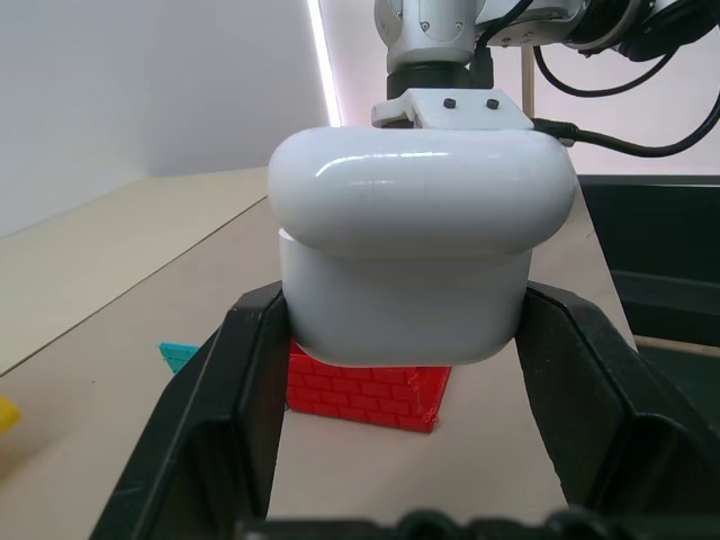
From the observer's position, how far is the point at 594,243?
31.9 cm

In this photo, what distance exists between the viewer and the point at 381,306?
0.086 m

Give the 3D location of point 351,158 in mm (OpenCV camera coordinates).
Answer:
(-1, -18, 68)

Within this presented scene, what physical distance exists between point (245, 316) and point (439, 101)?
151 millimetres

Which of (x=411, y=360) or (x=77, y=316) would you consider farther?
(x=77, y=316)

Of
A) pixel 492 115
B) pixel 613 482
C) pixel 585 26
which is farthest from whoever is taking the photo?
pixel 585 26

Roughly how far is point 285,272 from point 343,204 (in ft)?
0.082

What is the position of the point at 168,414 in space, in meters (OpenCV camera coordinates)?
(-0.027, 0.020, 0.062)

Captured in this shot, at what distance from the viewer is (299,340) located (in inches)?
3.61

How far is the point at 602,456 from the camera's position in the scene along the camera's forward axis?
0.063m

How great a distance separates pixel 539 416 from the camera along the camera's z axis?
0.273 feet

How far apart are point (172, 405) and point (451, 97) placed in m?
0.178

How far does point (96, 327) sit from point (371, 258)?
1.060 ft

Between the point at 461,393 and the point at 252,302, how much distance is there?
14.8 cm

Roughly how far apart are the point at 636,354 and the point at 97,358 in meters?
0.314

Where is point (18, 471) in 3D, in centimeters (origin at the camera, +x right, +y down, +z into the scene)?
(-15.9, 9.3, 20.4)

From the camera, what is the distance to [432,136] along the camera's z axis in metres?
0.071

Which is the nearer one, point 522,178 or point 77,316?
point 522,178

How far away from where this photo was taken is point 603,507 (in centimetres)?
6.6

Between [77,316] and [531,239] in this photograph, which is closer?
[531,239]

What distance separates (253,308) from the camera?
0.265ft

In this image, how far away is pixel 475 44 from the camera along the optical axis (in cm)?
24.0

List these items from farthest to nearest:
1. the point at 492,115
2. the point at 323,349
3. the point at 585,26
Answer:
the point at 585,26 → the point at 492,115 → the point at 323,349
